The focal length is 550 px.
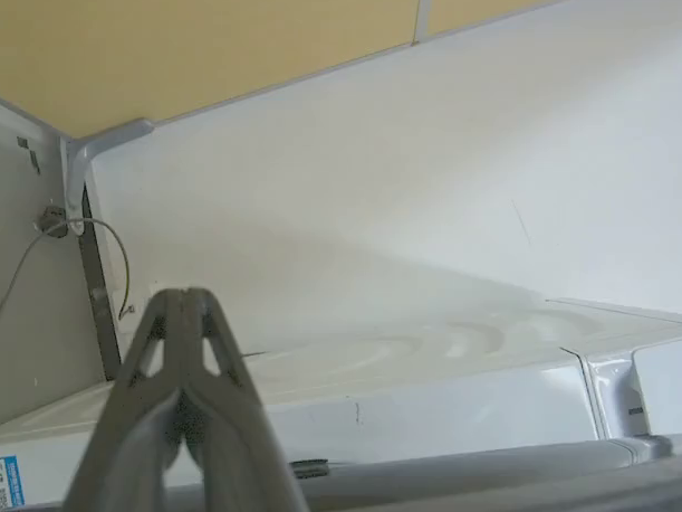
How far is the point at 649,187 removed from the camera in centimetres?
103.2

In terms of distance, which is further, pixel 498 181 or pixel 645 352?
pixel 498 181

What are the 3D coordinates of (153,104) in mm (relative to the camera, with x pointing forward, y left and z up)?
(898, 315, 261)

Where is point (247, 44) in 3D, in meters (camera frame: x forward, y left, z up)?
(0.798, 0.135, 0.308)

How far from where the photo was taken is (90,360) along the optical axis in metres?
1.013

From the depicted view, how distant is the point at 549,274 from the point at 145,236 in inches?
30.24

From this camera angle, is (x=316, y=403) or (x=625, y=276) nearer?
(x=316, y=403)

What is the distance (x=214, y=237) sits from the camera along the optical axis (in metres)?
1.121

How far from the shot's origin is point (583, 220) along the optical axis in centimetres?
103.9

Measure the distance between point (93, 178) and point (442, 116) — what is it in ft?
2.394

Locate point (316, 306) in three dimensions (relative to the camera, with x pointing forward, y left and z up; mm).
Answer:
(1084, 50, -99)

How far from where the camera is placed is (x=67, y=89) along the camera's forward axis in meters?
0.789

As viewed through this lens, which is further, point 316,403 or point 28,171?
point 28,171

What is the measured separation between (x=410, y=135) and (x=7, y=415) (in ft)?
2.789

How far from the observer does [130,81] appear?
2.662 ft

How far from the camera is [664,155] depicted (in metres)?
1.034

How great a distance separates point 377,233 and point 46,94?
634 mm

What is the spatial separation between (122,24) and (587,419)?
0.682 m

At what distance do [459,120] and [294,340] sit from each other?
1.649 feet

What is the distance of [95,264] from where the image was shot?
1087 mm

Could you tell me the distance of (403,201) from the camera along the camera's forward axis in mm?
1077
